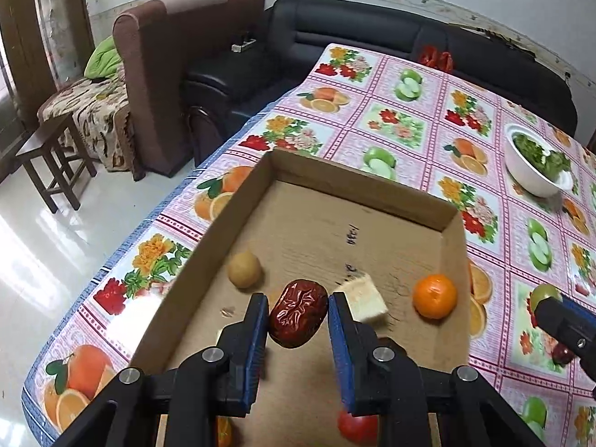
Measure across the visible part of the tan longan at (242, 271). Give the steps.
Physical size: about 2.7 cm
Opposite edges: (228, 278), (261, 264)
Apparent size = sqrt((261 - 228)^2 + (278 - 264)^2) = 36 px
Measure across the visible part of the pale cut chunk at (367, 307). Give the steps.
Physical size: about 3.6 cm
Opposite edges: (349, 280), (377, 323)
Apparent size = sqrt((377 - 349)^2 + (323 - 280)^2) = 51 px
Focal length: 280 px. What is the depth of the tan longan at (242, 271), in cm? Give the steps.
Depth = focal length * physical size / apparent size = 280 * 2.7 / 36 = 21.0 cm
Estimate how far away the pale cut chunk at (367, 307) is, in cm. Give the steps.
Depth = focal length * physical size / apparent size = 280 * 3.6 / 51 = 19.8 cm
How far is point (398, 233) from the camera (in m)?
0.264
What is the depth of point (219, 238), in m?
0.224
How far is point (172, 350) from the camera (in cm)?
17.8
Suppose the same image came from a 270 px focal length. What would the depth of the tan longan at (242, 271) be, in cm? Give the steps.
Depth = focal length * physical size / apparent size = 270 * 2.7 / 36 = 20.2 cm
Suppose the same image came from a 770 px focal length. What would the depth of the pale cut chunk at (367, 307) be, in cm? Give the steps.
Depth = focal length * physical size / apparent size = 770 * 3.6 / 51 = 54.4 cm
